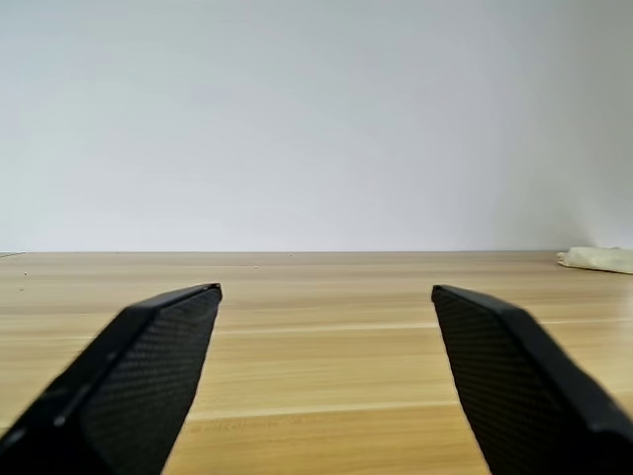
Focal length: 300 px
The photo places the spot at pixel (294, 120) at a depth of fifty-seven centimetres.
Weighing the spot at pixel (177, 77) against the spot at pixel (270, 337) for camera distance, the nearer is the spot at pixel (270, 337).
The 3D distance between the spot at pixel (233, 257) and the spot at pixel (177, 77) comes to thirty-three centimetres.
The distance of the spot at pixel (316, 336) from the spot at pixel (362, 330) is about five centimetres.
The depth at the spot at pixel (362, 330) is thirty-one centimetres.
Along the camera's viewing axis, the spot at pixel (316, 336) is thirty centimetres out.
